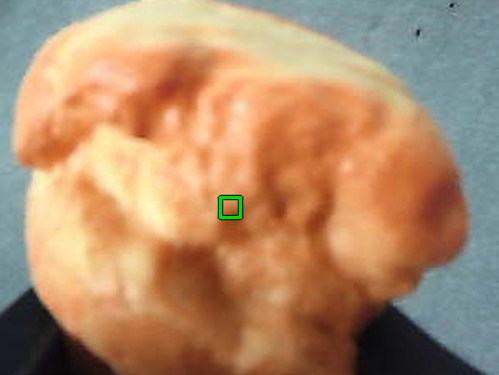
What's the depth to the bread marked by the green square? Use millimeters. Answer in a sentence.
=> In camera coordinates, the bread marked by the green square has a depth of 76 millimeters.
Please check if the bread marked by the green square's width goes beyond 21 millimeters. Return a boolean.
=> true
